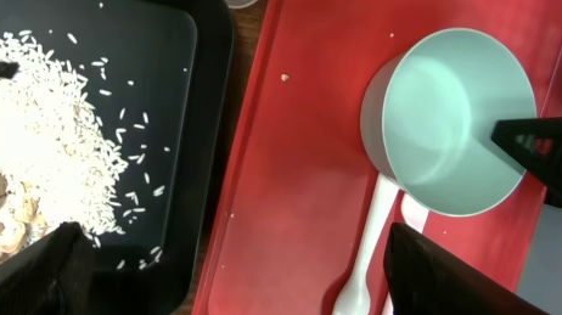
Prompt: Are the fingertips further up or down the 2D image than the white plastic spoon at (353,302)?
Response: up

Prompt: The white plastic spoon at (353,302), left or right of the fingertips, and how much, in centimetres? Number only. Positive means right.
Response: 8.8

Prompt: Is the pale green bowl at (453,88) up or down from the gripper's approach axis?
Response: down

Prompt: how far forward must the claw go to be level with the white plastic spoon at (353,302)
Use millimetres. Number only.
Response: 132

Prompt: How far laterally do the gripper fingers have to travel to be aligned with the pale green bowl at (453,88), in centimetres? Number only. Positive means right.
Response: 16.1

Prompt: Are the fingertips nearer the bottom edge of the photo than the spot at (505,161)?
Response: yes

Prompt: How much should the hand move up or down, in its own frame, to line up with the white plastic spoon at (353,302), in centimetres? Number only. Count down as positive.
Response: 19.6

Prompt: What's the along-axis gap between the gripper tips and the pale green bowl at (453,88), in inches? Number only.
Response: 7.9

